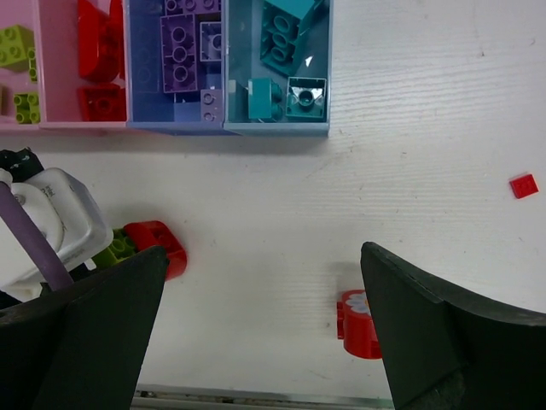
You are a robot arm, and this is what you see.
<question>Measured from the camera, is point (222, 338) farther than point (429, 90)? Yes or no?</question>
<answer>yes</answer>
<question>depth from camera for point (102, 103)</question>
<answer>approx. 29.4cm</answer>
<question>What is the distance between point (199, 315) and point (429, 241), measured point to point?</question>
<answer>approx. 23.1cm</answer>
